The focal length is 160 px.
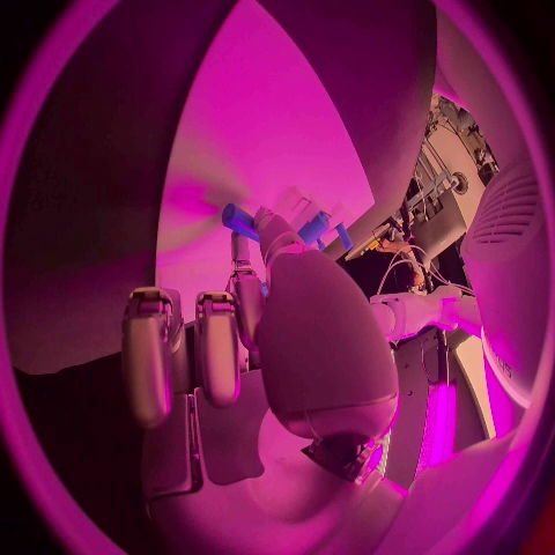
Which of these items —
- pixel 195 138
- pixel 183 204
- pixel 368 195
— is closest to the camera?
pixel 195 138

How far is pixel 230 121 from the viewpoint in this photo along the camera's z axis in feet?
0.219

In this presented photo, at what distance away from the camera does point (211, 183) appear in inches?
3.66

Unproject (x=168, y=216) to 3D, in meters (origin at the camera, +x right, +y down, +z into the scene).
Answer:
(-0.075, -0.034, 0.093)

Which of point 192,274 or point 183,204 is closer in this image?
point 183,204

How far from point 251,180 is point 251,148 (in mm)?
25

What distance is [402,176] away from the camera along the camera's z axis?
25.4 centimetres

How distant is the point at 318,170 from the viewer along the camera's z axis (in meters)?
0.134

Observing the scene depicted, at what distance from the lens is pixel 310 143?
103 mm

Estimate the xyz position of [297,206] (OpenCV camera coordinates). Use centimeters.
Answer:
(2.4, -5.6, 14.6)

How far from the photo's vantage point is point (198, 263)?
0.160m

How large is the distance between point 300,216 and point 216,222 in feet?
0.289

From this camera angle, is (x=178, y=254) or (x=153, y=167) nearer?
(x=153, y=167)

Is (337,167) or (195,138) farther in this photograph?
(337,167)

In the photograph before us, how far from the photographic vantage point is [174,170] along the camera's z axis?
0.234ft

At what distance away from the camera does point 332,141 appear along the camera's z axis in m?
0.109

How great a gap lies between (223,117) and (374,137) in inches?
6.26

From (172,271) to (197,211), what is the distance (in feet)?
0.232

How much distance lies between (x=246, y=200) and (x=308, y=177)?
0.062 m

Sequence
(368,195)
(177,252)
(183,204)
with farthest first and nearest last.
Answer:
(368,195), (177,252), (183,204)

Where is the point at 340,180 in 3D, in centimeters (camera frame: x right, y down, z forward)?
(8.1, -9.4, 16.6)

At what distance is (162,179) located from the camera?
0.242 ft

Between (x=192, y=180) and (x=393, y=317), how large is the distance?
0.485 meters
